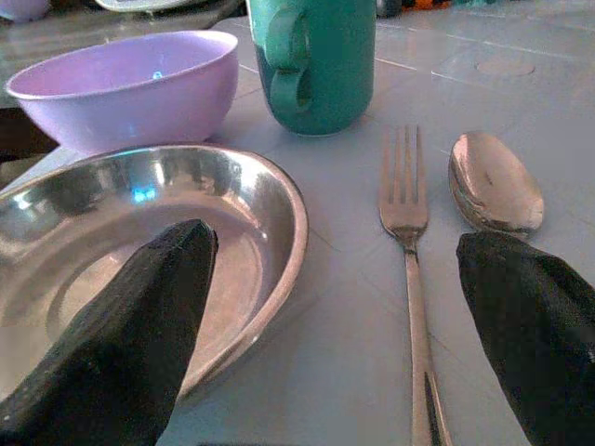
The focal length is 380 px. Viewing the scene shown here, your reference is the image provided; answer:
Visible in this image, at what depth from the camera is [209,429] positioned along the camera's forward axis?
0.12m

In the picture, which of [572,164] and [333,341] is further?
[572,164]

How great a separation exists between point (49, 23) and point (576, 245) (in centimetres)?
101.3

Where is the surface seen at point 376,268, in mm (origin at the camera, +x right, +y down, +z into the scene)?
(34, 22, 163)

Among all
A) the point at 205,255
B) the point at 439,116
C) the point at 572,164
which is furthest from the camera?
the point at 439,116

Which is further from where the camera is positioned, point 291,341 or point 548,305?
point 291,341

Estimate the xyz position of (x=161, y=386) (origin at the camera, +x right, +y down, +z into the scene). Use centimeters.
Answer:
(-2.5, 3.1, 6.8)

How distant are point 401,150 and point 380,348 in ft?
0.45

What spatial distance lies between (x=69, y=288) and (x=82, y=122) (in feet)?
0.30

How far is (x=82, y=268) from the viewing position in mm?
179

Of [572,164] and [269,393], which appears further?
[572,164]

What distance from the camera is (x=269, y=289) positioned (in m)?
0.15

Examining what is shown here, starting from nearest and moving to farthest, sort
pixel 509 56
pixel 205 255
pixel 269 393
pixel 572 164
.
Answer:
1. pixel 205 255
2. pixel 269 393
3. pixel 572 164
4. pixel 509 56

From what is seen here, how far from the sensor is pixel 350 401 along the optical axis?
120mm

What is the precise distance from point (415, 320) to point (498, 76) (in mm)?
272

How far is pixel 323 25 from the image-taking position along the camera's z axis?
204 millimetres

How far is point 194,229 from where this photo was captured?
8.9 centimetres

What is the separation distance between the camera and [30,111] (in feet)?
0.69

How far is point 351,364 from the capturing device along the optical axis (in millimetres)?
130

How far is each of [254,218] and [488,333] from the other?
0.12 m

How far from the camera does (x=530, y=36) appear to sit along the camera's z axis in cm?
39.4

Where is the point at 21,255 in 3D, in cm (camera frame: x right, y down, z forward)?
(-13.1, 1.8, 17.7)
